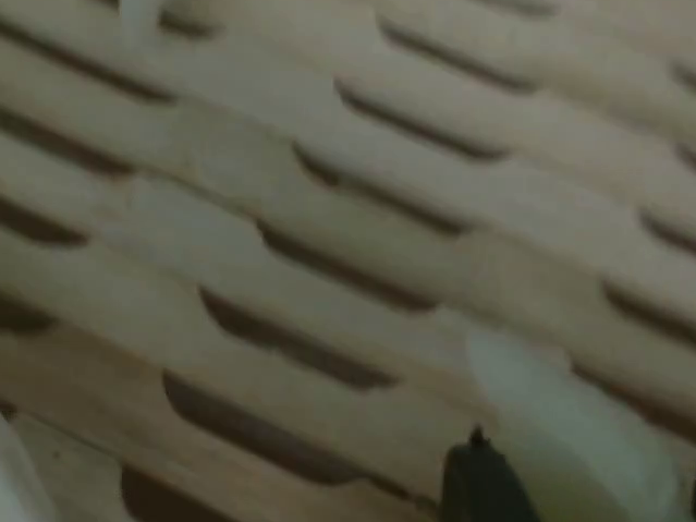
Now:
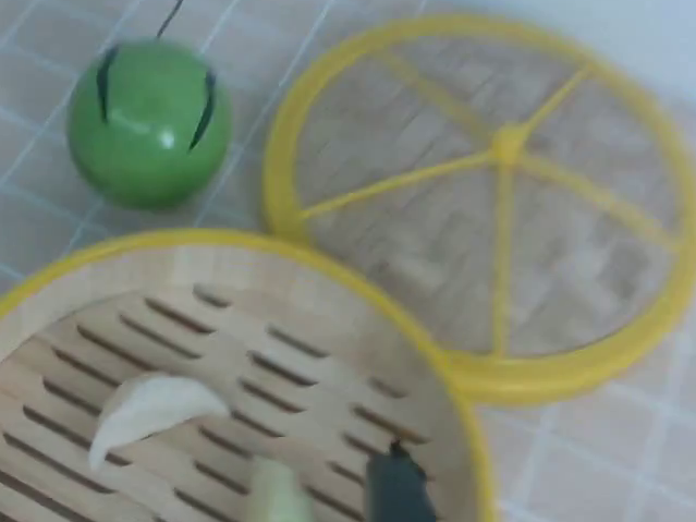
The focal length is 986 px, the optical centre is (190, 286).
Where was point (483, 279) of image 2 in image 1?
out of view
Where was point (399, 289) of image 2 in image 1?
out of view
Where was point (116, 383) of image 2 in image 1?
out of view
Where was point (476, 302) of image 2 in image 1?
out of view
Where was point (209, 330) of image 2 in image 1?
out of view
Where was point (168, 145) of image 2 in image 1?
out of view
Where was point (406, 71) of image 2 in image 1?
out of view
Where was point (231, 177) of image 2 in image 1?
out of view
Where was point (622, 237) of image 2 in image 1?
out of view
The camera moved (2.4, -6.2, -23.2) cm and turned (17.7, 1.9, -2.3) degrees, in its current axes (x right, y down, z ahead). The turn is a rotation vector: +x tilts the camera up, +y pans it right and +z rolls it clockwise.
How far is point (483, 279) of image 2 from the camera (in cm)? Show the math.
Match in image 1: out of view, so can't triangulate
Estimated depth: about 44.1 cm
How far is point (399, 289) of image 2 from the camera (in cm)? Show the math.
Match in image 1: out of view, so can't triangulate
Estimated depth: about 43.6 cm
